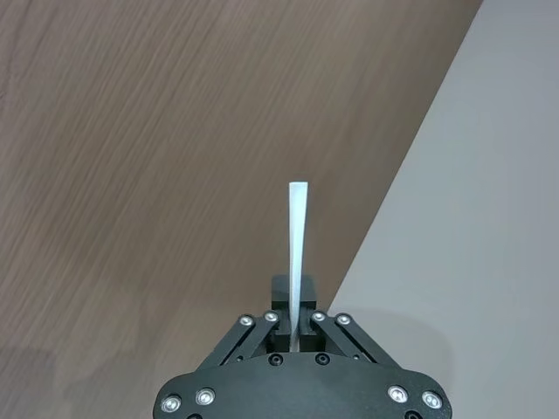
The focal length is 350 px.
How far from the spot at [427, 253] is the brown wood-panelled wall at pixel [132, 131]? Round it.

56 cm

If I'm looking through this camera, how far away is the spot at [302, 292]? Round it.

16 cm

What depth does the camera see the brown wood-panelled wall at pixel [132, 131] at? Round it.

25 cm

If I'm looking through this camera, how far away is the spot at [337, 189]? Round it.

54 cm

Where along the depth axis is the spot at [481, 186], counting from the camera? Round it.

59 cm

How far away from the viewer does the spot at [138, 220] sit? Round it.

28 cm

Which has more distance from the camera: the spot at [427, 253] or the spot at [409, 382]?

the spot at [427, 253]

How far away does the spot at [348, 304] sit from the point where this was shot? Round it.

70 cm

